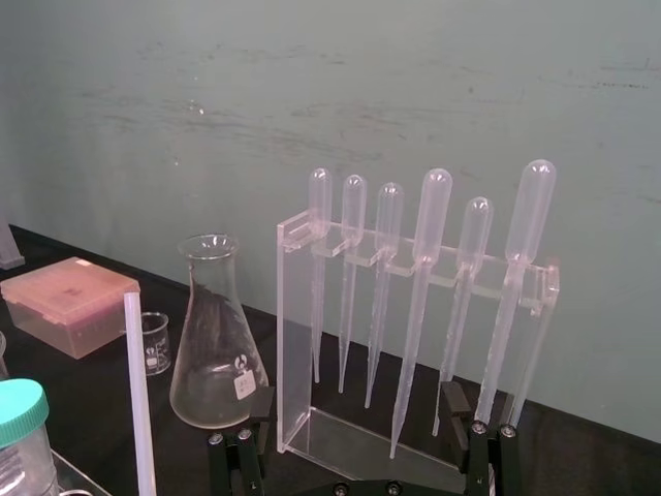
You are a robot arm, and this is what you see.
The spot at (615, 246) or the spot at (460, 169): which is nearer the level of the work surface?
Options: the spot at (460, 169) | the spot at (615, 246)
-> the spot at (615, 246)
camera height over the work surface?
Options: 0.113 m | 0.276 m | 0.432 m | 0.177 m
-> 0.276 m
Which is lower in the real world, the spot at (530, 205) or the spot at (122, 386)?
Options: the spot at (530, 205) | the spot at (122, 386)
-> the spot at (122, 386)
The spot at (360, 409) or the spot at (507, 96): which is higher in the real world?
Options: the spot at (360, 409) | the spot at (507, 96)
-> the spot at (507, 96)
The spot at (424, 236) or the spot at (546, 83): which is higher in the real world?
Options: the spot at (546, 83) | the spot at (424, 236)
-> the spot at (546, 83)
